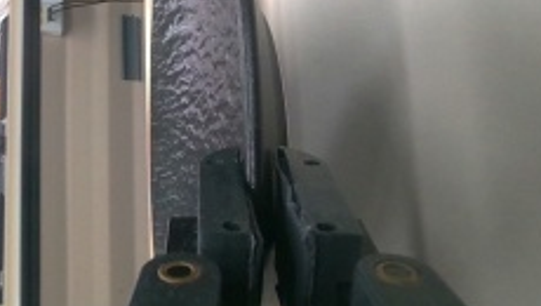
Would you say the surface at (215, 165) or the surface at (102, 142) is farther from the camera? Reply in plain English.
I'd go with the surface at (102, 142).
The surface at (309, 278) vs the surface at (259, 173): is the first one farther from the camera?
No
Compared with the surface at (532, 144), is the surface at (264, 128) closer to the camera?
Yes
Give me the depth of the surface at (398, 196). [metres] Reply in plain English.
0.200 meters.
